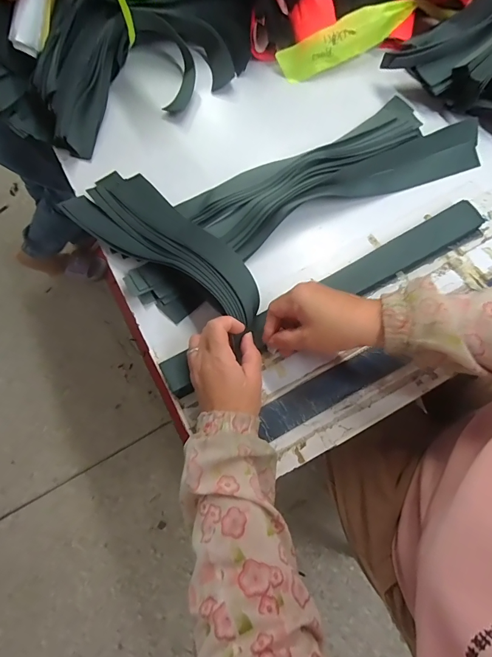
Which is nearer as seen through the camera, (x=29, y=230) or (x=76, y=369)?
(x=29, y=230)

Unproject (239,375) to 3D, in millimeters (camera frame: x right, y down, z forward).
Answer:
(-7, 48, 363)

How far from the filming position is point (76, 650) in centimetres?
95.7

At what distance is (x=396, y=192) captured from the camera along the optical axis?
1.640 feet

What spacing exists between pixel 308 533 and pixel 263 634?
845 mm

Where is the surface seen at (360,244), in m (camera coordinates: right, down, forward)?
(0.154, -0.113, 0.481)

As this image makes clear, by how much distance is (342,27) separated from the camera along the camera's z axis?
53.7 cm

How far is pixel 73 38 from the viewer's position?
1.642 feet

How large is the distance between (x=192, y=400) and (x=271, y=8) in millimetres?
597

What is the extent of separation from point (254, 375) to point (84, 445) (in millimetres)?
968

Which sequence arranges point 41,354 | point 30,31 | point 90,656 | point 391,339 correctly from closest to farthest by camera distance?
point 391,339
point 30,31
point 90,656
point 41,354

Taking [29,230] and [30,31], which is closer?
[30,31]

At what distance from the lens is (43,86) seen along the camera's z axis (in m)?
0.506

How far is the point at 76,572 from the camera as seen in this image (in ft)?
3.455

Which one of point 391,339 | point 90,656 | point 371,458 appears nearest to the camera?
point 391,339

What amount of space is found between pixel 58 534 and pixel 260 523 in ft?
3.398

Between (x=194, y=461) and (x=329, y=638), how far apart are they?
0.952 m

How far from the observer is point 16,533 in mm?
1065

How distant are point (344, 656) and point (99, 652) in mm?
633

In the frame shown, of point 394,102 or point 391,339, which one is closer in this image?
point 391,339

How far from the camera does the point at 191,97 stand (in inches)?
22.56

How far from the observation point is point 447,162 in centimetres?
49.8

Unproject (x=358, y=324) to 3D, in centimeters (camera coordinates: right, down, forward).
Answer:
(10.5, -0.4, 33.7)
